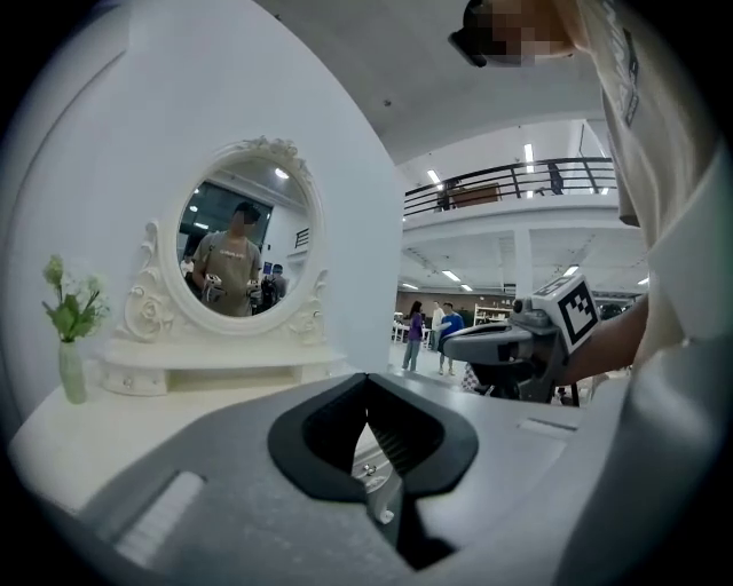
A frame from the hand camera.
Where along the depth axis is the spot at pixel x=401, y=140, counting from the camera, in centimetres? Roughly 352 cm.
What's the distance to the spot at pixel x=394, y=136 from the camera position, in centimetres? Roughly 352 cm.
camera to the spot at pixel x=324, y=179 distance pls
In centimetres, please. Roughly 69 cm.
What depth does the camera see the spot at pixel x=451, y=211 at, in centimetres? Roughly 284 cm.
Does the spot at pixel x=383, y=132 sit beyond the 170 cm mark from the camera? Yes.
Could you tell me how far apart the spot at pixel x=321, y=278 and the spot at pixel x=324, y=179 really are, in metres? Roughly 0.45 m.
